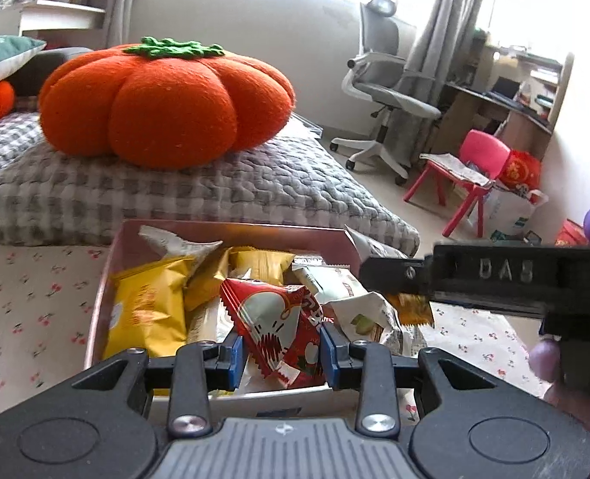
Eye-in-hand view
Q1. Note to self: check how much farther the spot at (x=157, y=176) is from the camera than the spot at (x=64, y=267). Answer in mm. Say it as you would aloud.
A1. Seventy-one millimetres

Q2. Is the spot at (x=136, y=36) nearer to the camera than the spot at (x=441, y=449), or the other way round?
A2. The spot at (x=441, y=449)

Q3. Please verify whether the lens is less than 360 millimetres from the spot at (x=267, y=411). Reply YES or NO.
A3. YES

Q4. Does the spot at (x=188, y=283) lie beyond 400 millimetres of the camera? Reply YES or NO.
A4. NO

Q5. the depth at the spot at (x=186, y=404)? Answer in mm. Say it as you would aloud.
A5. Sixty-four millimetres

Q6. Please compute the straight-line distance between the spot at (x=157, y=176) and the spot at (x=136, y=36). Answer in mm. Say it as you would aloud.
A6. One thousand nine hundred fourteen millimetres

